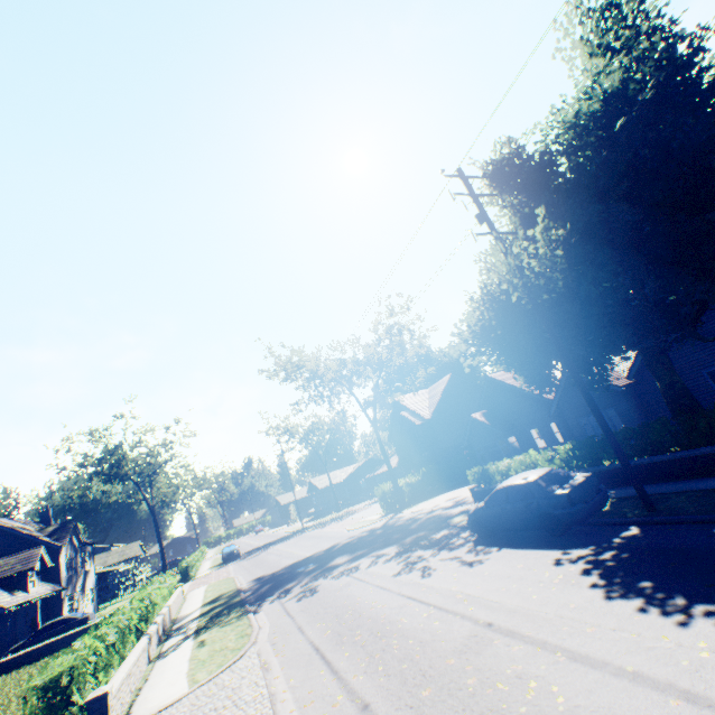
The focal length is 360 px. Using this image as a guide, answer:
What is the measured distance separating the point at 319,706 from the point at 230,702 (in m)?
2.64

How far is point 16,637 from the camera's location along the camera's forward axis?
1026 inches

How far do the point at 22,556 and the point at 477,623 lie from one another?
36473mm

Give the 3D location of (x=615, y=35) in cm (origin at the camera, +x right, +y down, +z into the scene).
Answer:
(692, -862, 961)

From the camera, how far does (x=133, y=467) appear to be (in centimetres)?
5000

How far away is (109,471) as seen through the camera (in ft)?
159

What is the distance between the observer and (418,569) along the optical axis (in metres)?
11.9

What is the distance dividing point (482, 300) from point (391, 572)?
11.1 m

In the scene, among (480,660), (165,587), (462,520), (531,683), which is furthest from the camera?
(165,587)

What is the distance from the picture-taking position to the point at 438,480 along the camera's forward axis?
34.3 metres

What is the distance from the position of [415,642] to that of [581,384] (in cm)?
782

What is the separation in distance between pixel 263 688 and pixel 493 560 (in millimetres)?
6512

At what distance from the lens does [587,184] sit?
9.76m

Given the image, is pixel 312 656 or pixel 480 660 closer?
pixel 480 660

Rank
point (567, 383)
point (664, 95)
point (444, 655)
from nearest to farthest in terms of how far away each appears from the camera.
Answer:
1. point (444, 655)
2. point (664, 95)
3. point (567, 383)

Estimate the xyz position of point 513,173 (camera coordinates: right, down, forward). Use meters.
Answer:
(5.98, -7.04, 13.71)

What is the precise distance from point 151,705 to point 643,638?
10624mm

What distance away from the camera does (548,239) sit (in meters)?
10.4

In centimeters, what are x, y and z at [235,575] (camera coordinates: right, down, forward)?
(-907, 1629, 2676)

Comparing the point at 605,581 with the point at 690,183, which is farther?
the point at 690,183

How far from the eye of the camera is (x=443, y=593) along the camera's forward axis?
360 inches

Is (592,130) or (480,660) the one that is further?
(592,130)

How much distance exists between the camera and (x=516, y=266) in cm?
1058
